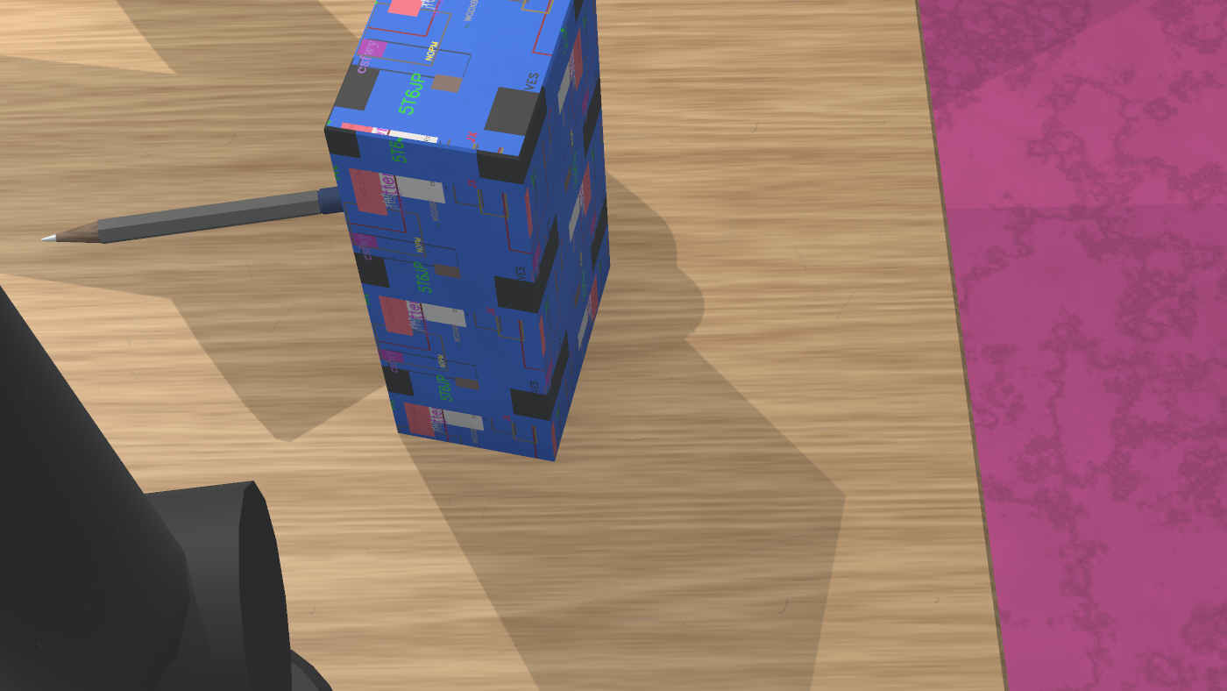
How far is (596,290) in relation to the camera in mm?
686

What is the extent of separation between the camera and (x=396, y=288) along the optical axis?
1.938 ft

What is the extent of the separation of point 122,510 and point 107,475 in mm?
12

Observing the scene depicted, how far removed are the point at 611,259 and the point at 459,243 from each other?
0.511 feet

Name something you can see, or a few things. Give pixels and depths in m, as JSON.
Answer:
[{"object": "pencil", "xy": [204, 217], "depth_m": 0.717}]

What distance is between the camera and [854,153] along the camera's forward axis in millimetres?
736

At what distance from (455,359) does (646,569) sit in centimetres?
9.8

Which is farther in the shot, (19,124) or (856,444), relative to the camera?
(19,124)

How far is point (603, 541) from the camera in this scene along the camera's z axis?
0.643 metres

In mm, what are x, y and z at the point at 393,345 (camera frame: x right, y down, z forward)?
(-73, 0, 620)

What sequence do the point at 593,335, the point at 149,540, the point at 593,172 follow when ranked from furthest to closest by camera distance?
1. the point at 593,335
2. the point at 593,172
3. the point at 149,540

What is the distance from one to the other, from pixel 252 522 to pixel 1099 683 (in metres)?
1.134

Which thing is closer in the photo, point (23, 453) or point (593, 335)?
point (23, 453)

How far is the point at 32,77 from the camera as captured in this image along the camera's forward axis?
773 millimetres

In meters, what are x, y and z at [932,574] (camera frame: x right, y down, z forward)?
(0.109, 0.078, 0.632)

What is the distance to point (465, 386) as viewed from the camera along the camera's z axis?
2.070 feet

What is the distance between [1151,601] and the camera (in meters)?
1.525

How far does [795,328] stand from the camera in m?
0.690
